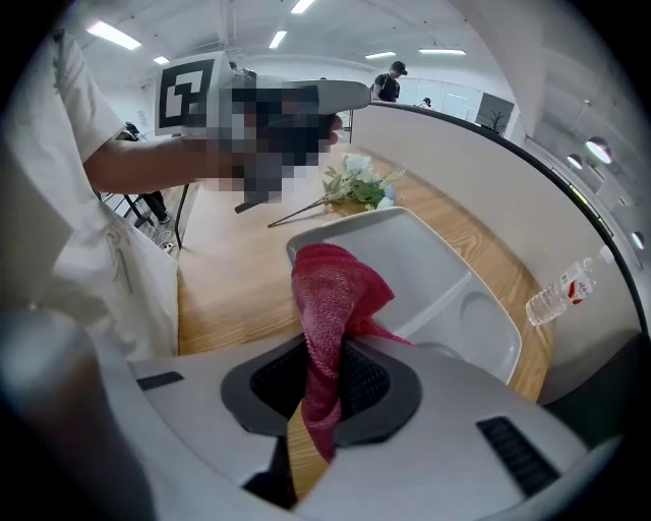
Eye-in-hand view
How much farther into the scene does the spot at pixel (297, 189) lie than the spot at pixel (454, 294) (inches)? A rough figure will do. Answer: 11
Range to the spot at pixel (208, 313) (inches)? A rough figure will do. Answer: 8
Give me the depth of the spot at pixel (216, 332). I need it in inches. A rough figure will do. Answer: 7
